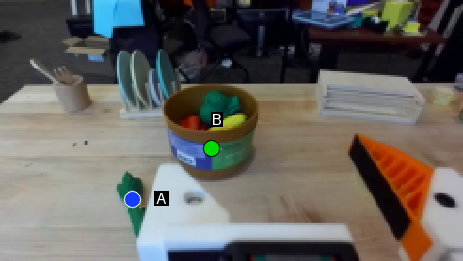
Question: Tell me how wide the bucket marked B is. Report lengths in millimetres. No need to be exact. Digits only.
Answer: 120

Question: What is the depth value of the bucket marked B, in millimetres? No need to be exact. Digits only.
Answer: 348

